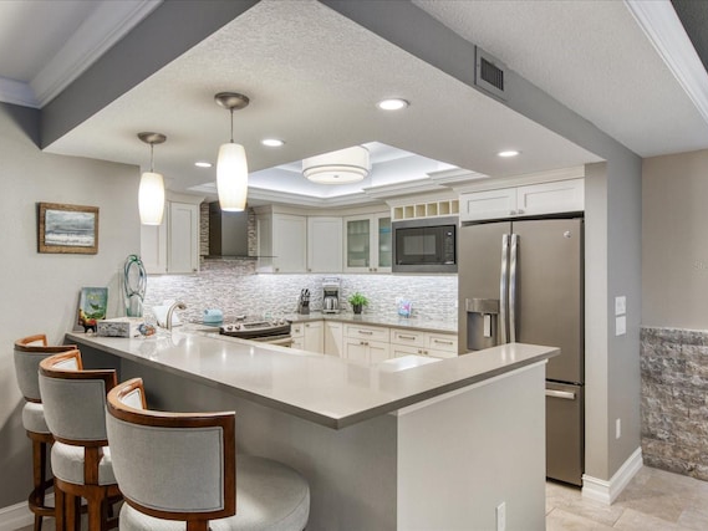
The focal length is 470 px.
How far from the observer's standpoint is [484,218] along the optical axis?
3827 mm

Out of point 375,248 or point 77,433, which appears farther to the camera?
point 375,248

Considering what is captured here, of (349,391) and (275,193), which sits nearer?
(349,391)

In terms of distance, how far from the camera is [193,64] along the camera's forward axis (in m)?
1.61

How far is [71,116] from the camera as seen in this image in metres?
2.35

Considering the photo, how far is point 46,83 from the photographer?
96.9 inches

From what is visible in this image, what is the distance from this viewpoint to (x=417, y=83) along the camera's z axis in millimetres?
1802

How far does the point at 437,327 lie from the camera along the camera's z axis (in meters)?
4.59

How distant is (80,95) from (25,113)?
689 mm

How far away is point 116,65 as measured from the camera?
1.93 meters

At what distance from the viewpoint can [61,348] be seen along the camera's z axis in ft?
7.34

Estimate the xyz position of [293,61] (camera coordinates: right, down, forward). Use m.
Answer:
(-0.21, -0.71, 1.60)

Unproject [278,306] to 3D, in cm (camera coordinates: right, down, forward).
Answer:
(-95, 51, 580)

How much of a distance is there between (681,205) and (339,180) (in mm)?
2610

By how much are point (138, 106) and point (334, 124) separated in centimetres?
88

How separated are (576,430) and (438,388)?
2201mm

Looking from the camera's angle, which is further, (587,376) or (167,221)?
(167,221)

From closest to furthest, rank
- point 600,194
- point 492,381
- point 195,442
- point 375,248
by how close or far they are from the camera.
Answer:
point 195,442
point 492,381
point 600,194
point 375,248

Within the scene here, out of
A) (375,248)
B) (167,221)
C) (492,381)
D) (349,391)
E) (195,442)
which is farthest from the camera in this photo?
(375,248)

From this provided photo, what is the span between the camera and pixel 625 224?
345 cm

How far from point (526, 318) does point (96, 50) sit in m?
3.11

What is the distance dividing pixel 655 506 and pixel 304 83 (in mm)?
3350

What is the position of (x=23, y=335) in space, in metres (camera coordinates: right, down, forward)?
(-1.92, 0.40, 2.65)
